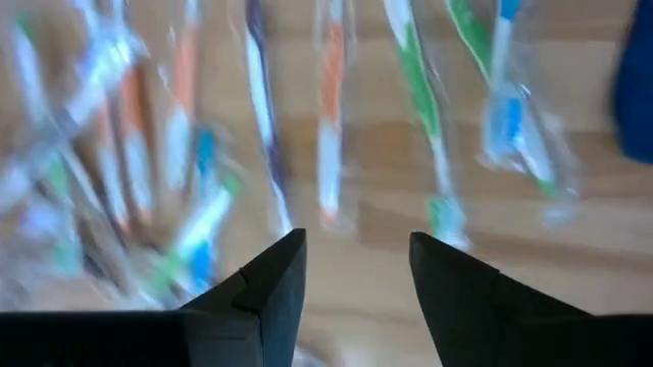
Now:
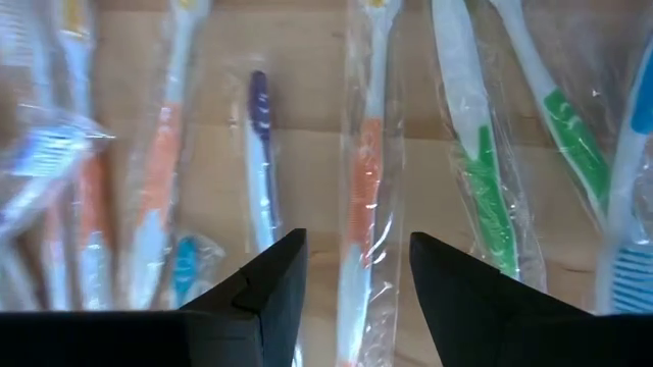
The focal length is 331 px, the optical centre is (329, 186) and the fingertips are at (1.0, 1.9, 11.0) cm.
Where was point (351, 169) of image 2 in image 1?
[322, 67]
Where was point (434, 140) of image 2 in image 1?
[377, 37]
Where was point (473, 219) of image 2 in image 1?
[406, 92]
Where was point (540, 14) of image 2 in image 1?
out of view
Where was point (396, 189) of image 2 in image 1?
[354, 77]
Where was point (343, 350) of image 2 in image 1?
[324, 206]
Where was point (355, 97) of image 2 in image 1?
[322, 9]
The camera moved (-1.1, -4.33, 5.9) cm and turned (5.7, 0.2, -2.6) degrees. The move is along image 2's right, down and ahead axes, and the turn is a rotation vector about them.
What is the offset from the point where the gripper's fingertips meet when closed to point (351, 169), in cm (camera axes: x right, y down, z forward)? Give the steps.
In image 1: (322, 67)
Lens distortion: small
Without the rotation = (322, 67) rotated by (-5.7, -0.2, 2.6) degrees = (326, 103)
Parallax in y = 103 - 169 = -66 px
Pixels from centre = 103 - 186 = -83 px
Depth = (focal length · move down - pixels from centre · move ahead) / parallax = (331 · (-4.33) - (-83) · 5.9) / (-66) = (-1433.23 - (-489.7)) / (-66) = -943.53 / (-66) = 14.3 cm
Right of the camera = (x - centre x) · depth / focal length = (351 - 329) · 14.3 / 331 = 1.0 cm
Down from the camera = (y - centre y) · depth / focal length = (169 - 186) · 14.3 / 331 = -0.7 cm
From the fingertips = (right, down, depth) - fingertips = (1.0, -0.7, 14.3) - (1.0, 1.9, 11.0) = (0.0, -2.6, 3.3) cm
If I closed now, would that point be between the fingertips? no
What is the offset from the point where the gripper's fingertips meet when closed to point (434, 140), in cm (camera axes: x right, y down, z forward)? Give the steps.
In image 1: (377, 37)
Lens distortion: small
Without the rotation = (377, 37) rotated by (-5.7, -0.2, 2.6) degrees = (380, 77)
Parallax in y = 77 - 140 = -63 px
Pixels from centre = 77 - 186 = -109 px
Depth = (focal length · move down - pixels from centre · move ahead) / parallax = (331 · (-4.33) - (-109) · 5.9) / (-63) = (-1433.23 - (-643.1)) / (-63) = -790.13 / (-63) = 12.5 cm
Right of the camera = (x - centre x) · depth / focal length = (434 - 329) · 12.5 / 331 = 4.0 cm
Down from the camera = (y - centre y) · depth / focal length = (140 - 186) · 12.5 / 331 = -1.7 cm
From the fingertips = (right, down, depth) - fingertips = (4.0, -1.7, 12.5) - (1.0, 1.9, 11.0) = (3.0, -3.6, 1.5) cm
If I closed now, would that point be between the fingertips? no
